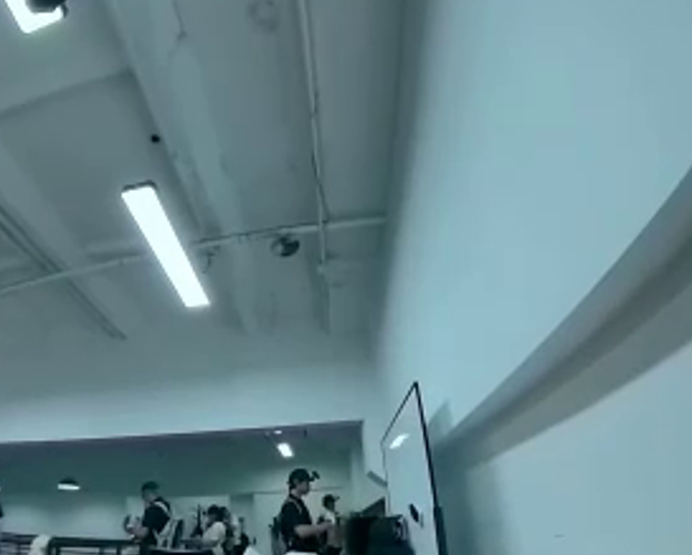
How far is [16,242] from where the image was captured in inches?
100.06

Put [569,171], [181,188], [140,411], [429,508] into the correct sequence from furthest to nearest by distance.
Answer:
[140,411] > [181,188] > [429,508] > [569,171]

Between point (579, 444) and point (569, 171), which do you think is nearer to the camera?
point (569, 171)

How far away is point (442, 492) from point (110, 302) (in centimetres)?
348.9

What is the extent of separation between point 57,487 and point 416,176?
533.2cm

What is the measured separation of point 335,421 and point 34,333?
149.02 inches

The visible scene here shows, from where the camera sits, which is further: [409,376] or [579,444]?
[409,376]

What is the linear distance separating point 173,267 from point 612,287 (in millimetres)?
2410

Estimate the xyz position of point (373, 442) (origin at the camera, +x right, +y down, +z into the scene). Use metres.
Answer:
(0.298, 1.537, 3.409)

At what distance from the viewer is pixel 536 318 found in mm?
988

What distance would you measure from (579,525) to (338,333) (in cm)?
326.4

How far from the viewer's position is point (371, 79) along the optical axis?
2.063m

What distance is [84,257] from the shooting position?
2985 millimetres

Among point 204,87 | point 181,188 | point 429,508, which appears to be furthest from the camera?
point 181,188

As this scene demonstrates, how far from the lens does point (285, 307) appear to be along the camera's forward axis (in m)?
3.870

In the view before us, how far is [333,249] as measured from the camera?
9.943 ft

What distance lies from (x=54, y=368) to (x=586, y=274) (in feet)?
15.955

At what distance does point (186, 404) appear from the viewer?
3504mm

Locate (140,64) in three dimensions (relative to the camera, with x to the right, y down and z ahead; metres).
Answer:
(-0.983, -1.143, 1.760)

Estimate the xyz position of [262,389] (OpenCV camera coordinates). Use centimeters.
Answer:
(-83.2, 110.4, 365.7)

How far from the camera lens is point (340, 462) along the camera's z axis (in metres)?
4.834

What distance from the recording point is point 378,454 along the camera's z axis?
3.300 metres
